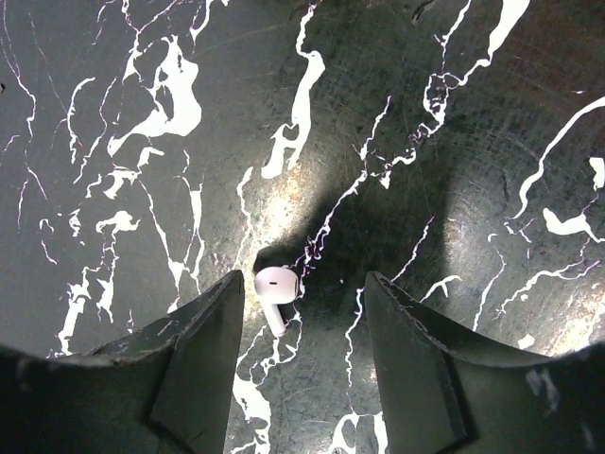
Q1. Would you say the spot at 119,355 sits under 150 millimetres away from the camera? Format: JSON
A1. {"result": true}

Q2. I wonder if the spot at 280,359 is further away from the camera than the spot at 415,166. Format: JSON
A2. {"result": true}

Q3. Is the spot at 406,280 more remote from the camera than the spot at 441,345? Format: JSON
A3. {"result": true}

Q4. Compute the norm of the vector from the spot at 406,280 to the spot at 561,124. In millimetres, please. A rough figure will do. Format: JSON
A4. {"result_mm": 79}

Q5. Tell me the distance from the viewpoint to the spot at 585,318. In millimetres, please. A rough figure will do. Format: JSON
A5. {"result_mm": 138}

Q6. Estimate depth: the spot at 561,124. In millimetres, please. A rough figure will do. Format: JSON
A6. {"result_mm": 129}

